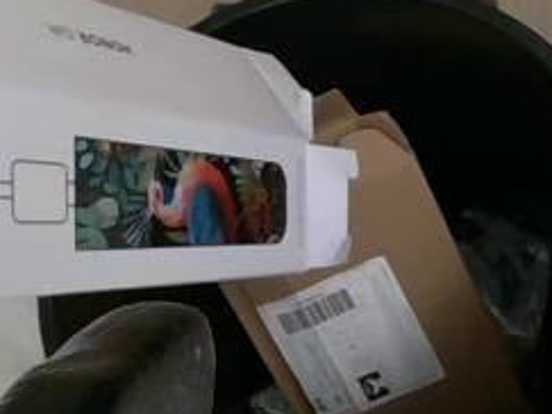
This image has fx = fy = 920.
open gripper how much for the label at [348, 335]? Round it.
Answer: The label at [348, 335]: about 9 centimetres.
